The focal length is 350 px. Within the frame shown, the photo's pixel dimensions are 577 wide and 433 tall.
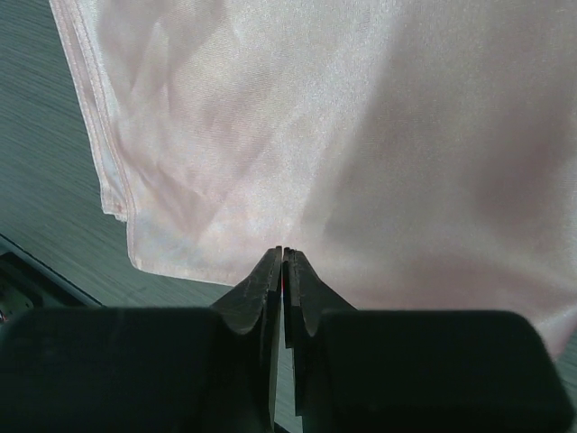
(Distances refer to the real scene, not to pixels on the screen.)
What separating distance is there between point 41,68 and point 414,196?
236 mm

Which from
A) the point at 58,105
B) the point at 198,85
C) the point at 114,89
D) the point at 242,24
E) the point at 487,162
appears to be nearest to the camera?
the point at 487,162

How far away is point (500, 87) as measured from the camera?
4.53 inches

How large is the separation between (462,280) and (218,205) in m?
0.125

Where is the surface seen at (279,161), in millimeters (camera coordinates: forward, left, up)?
(165, 5, 26)

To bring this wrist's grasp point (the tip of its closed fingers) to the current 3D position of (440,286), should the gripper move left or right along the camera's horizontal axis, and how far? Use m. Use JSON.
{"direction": "right", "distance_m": 0.068}

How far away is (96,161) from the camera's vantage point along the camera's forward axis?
0.227 m

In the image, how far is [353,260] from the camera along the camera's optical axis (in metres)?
0.167

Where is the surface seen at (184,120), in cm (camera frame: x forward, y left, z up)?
(18.2, 5.5, 4.9)

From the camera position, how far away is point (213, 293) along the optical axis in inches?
8.95

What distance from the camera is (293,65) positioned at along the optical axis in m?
0.144

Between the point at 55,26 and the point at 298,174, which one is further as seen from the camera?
the point at 55,26

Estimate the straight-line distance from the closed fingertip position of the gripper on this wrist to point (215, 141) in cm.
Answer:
7.2

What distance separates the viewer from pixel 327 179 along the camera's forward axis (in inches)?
6.18

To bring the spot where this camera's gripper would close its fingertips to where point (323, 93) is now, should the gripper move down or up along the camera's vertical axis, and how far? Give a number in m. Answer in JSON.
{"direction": "up", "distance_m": 0.068}

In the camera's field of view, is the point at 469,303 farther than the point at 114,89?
No

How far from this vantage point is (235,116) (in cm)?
16.7

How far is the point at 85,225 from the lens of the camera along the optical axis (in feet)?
0.879

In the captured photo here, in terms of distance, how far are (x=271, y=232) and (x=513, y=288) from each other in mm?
110

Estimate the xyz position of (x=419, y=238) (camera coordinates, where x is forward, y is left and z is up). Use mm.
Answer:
(148, -55, -9)

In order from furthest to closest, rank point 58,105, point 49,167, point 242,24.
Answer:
point 49,167 → point 58,105 → point 242,24

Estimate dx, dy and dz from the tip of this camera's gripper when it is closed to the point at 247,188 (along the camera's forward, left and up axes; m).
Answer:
(0.031, 0.019, 0.032)

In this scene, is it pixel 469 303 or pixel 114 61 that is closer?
pixel 469 303

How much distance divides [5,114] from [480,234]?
320 millimetres

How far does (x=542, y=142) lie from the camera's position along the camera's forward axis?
0.115m

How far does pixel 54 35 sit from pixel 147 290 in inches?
6.84

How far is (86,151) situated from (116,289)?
0.374ft
